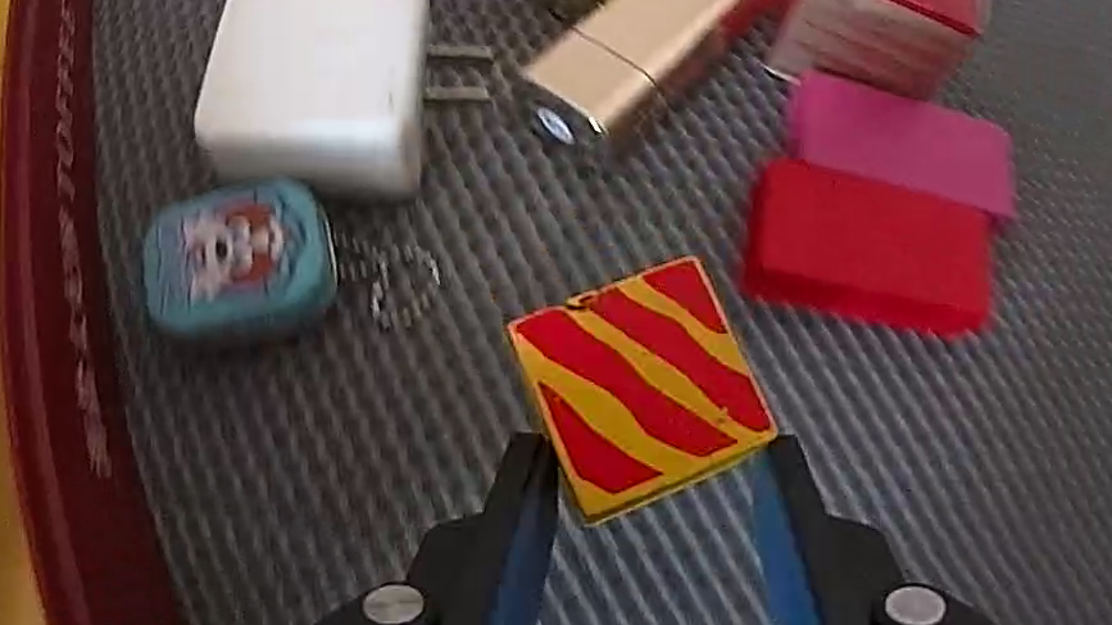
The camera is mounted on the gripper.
Input: If the red block at (866, 245) rolls and bumps the white charger, does the white charger get pushed right or left as the camera sees it?
Output: left
Input: To bring the camera into contact with one of the red block at (866, 245) or the red-and-yellow striped square block at (641, 386), which needs less travel?
Output: the red-and-yellow striped square block
Input: To crop this photo so the pink block at (904, 136) stays in but the white charger is cut off, which side should I trim from, right or left?
Output: left
Input: If the toffee tin at (51, 181) swapped spots with whatever lies at the centre of the frame, would the centre item head right or left?
Output: left
Input: Where would the toffee tin at (51, 181) land, top or bottom, once the image is given a quarter-turn clockwise?
Output: top
Input: If a robot misplaced the pink block at (904, 136) onto the red-and-yellow striped square block at (641, 386)'s location, which direction in the image fixes it, right or left?
Output: right
